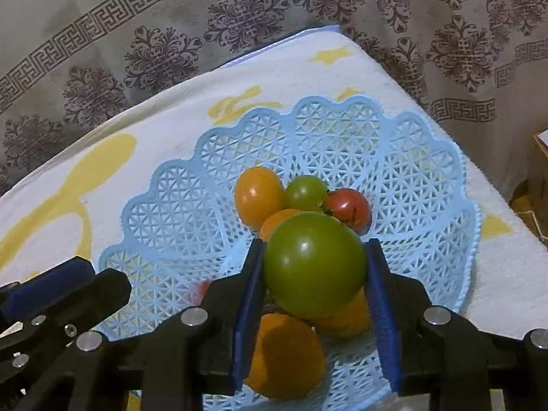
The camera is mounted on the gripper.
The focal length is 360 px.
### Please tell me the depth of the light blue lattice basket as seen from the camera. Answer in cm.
about 23.4 centimeters

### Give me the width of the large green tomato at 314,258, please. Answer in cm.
about 3.3 centimeters

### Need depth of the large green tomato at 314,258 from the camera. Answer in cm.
about 10.2 centimeters

